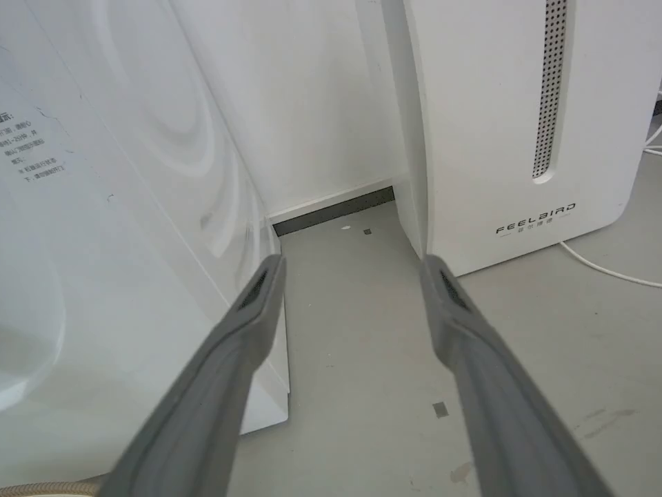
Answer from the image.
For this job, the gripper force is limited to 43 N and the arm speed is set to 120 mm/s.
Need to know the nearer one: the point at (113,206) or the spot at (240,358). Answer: spot at (240,358)
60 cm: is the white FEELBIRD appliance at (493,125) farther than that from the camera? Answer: no
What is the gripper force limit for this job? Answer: 43 N
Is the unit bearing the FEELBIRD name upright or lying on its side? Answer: The unit is upright.
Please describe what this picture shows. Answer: A pair of grey gripper fingers points towards a grey floor, with a glossy white panelled object on the left and a white FEELBIRD unit with a perforated strip on the right.
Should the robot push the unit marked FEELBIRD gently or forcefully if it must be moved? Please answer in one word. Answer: Gently
